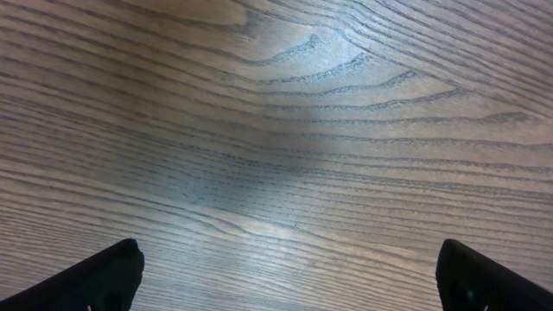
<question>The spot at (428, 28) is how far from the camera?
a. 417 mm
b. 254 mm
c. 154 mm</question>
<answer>c</answer>
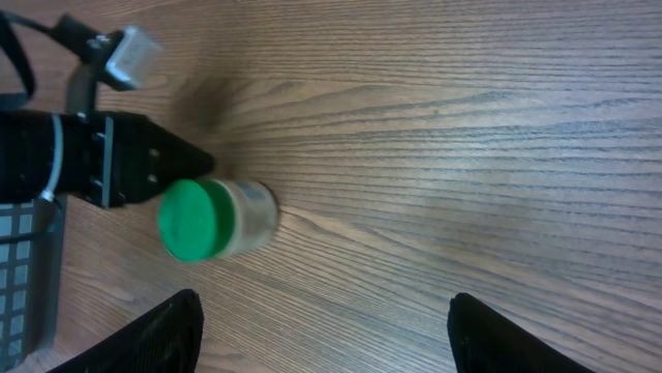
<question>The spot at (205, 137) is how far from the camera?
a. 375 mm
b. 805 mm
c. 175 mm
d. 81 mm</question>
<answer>a</answer>
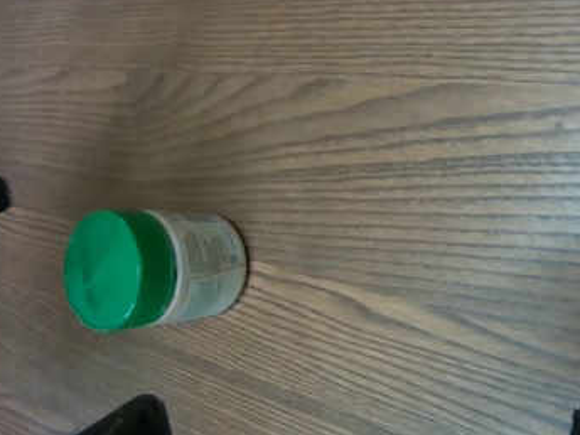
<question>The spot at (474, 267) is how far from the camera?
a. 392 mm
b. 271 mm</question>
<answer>b</answer>
